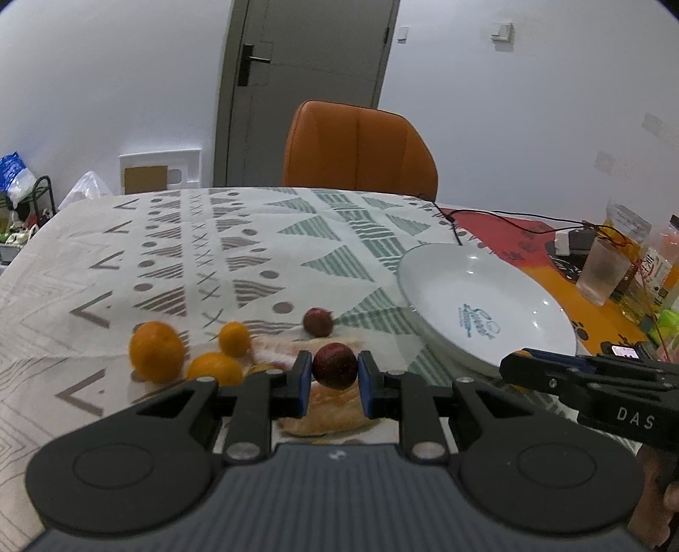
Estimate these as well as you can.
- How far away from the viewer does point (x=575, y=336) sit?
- Estimated at 25.1 centimetres.
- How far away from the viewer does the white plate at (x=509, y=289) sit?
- Estimated at 33.9 centimetres.
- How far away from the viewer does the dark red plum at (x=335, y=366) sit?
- Estimated at 13.9 centimetres.
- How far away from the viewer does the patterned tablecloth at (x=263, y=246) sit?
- Estimated at 35.0 centimetres.
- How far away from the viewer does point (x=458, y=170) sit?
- Estimated at 114.2 centimetres.
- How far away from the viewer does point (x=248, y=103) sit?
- Estimated at 137.3 centimetres.
